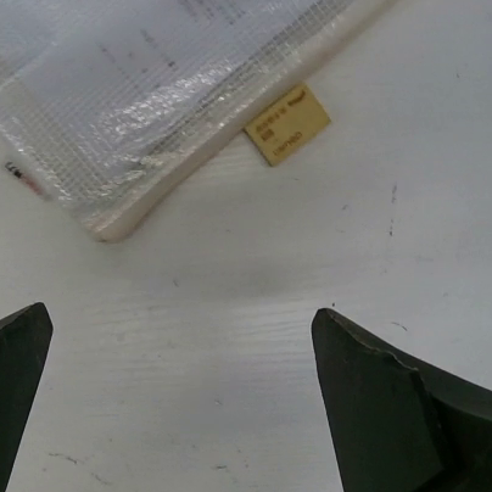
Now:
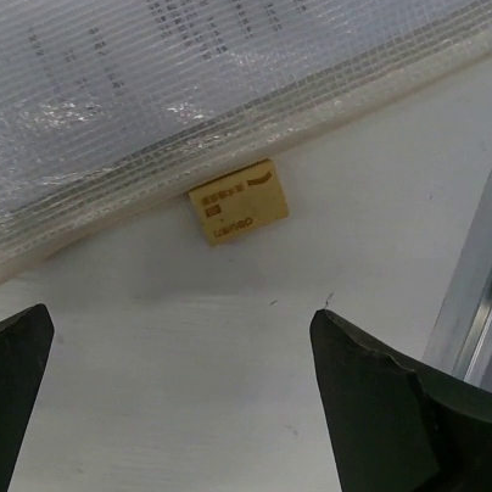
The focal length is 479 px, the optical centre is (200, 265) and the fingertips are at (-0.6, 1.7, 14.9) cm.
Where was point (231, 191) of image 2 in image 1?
[277, 115]
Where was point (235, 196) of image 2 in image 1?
[282, 118]
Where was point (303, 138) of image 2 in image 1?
[325, 55]
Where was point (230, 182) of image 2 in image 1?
[275, 107]
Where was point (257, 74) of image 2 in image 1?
[271, 19]
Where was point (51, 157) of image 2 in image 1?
[135, 130]
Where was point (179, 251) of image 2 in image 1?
[250, 180]
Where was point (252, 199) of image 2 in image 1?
[296, 116]
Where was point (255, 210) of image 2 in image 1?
[301, 125]
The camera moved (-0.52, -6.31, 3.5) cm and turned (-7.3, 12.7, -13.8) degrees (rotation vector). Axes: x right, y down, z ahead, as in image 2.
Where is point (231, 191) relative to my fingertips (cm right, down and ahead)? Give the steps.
Match in image 1: (277, 115)
Lens distortion: small
Without the rotation = (277, 115) rotated by (7.3, -12.7, 13.8) degrees = (214, 60)
Disparity in y = 60 − 191 = -131 px
Pixels from centre = 60 − 265 = -205 px
Depth = (focal length × move down − pixels from centre × move ahead) / disparity = (479 × (-6.31) − (-205) × 3.5) / (-131) = (-3022.49 − (-717.5)) / (-131) = -2304.99 / (-131) = 17.6 cm
Right of the camera = (x − centre x) × depth / focal length = (231 − 200) × 17.6 / 479 = 1.1 cm
Down from the camera = (y − centre y) × depth / focal length = (191 − 265) × 17.6 / 479 = -2.7 cm
Offset = (right, down, depth) − fingertips = (1.1, -2.7, 17.6) − (-0.6, 1.7, 14.9) = (1.7, -4.4, 2.7) cm
If I closed now, would that point be between the fingertips? no
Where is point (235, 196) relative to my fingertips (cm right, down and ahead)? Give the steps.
Match in image 1: (282, 118)
Lens distortion: small
Without the rotation = (282, 118) rotated by (7.3, -12.7, 13.8) degrees = (218, 65)
Disparity in y = 65 − 196 = -131 px
Pixels from centre = 65 − 265 = -200 px
Depth = (focal length × move down − pixels from centre × move ahead) / disparity = (479 × (-6.31) − (-200) × 3.5) / (-131) = (-3022.49 − (-700)) / (-131) = -2322.49 / (-131) = 17.7 cm
Right of the camera = (x − centre x) × depth / focal length = (235 − 200) × 17.7 / 479 = 1.3 cm
Down from the camera = (y − centre y) × depth / focal length = (196 − 265) × 17.7 / 479 = -2.5 cm
Offset = (right, down, depth) − fingertips = (1.3, -2.5, 17.7) − (-0.6, 1.7, 14.9) = (1.9, -4.2, 2.8) cm
If I closed now, would that point be between the fingertips? no
